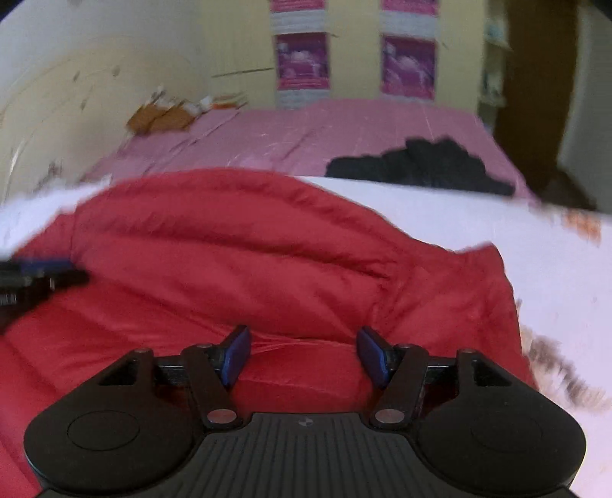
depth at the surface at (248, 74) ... 1774 mm
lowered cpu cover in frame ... 0
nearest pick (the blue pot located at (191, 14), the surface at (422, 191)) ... no blue pot in view
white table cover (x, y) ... (535, 245)
